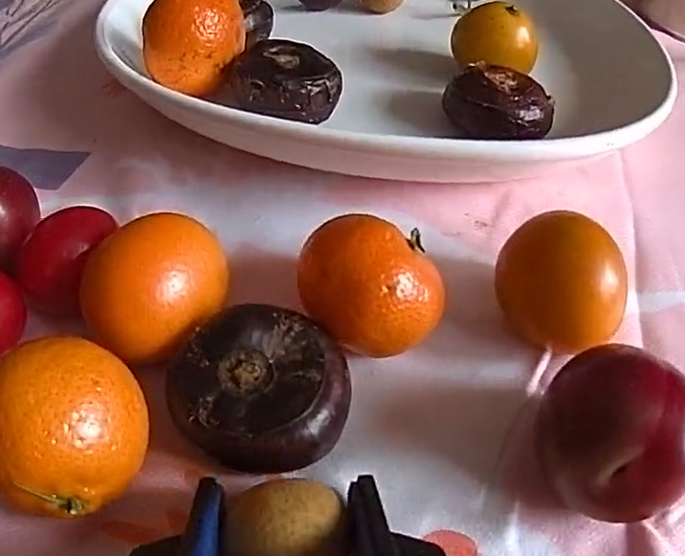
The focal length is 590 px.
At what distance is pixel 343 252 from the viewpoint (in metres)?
0.137

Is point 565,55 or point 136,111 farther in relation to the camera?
point 565,55

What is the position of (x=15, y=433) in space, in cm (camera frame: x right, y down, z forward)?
(-6.4, 2.9, 10.0)

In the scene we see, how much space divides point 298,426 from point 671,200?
175 mm

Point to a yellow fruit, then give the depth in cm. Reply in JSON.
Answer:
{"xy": [494, 38], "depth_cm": 21.9}

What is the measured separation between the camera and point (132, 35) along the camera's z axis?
237 mm

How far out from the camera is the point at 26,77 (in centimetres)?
25.4

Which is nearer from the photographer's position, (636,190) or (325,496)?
(325,496)

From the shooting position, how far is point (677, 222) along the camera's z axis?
19.7cm

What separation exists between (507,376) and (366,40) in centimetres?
18.4

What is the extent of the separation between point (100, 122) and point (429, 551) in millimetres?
207

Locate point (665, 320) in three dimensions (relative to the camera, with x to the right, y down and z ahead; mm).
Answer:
(101, 10, 165)

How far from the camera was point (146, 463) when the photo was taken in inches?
5.10

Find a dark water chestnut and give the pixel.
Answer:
(259, 388)

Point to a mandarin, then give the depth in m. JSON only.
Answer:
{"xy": [194, 38], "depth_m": 0.194}

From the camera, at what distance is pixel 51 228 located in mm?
149

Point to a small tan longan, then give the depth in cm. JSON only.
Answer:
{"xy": [288, 533], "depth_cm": 10.1}

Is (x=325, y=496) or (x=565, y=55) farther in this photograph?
(x=565, y=55)

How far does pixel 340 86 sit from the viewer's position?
20.4cm

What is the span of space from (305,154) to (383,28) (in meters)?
0.141

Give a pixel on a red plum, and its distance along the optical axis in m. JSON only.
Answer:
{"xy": [623, 433], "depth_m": 0.107}

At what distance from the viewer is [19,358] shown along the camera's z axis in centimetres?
10.7
